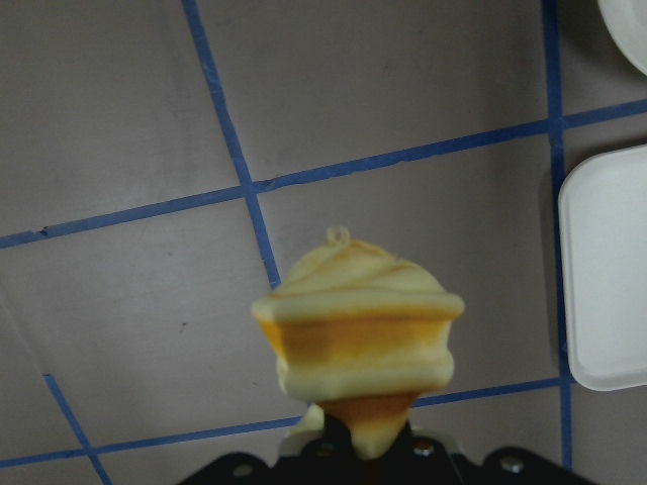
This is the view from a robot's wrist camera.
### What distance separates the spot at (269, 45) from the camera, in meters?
around 0.331 meters

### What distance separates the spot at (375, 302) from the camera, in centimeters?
around 12.4 centimeters

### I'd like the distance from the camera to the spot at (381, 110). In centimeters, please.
around 34.5 centimeters

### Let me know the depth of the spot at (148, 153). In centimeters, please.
around 36.4 centimeters

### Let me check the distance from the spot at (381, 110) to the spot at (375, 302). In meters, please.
around 0.250 meters

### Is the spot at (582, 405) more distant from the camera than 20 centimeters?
yes

